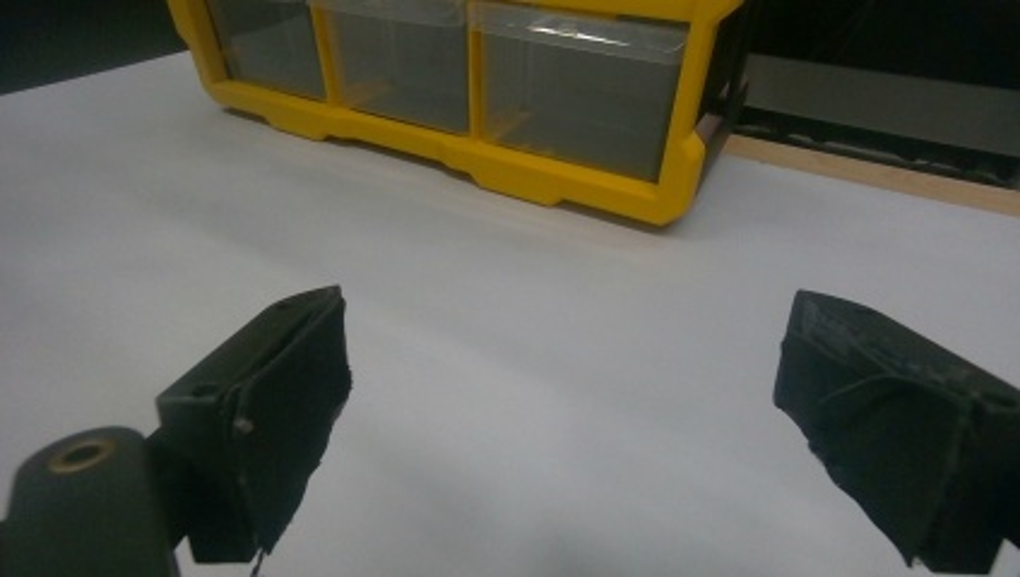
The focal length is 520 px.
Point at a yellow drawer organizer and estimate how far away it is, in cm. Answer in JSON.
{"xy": [568, 97], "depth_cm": 28.3}
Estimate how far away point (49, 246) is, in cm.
27.7
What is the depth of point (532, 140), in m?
0.309
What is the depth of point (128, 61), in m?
0.536
